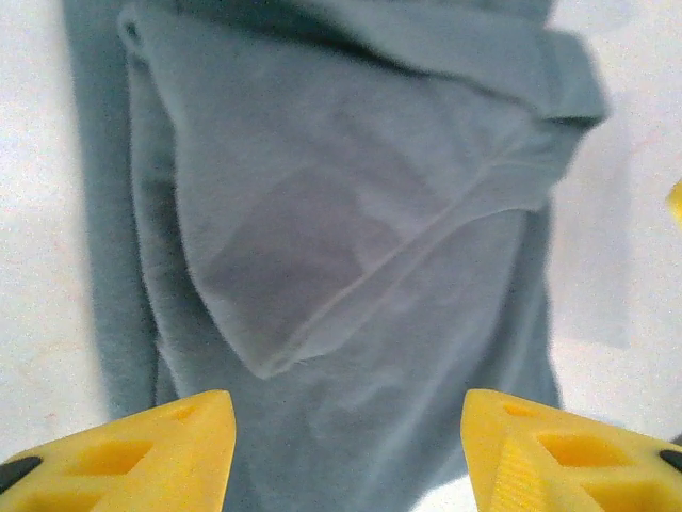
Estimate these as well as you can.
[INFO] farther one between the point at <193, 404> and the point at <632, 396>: The point at <632, 396>
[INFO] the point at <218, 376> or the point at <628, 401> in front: The point at <218, 376>
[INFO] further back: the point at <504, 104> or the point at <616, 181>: The point at <616, 181>
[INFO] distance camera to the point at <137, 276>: 0.141 meters
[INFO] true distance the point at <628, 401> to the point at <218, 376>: 0.402 meters
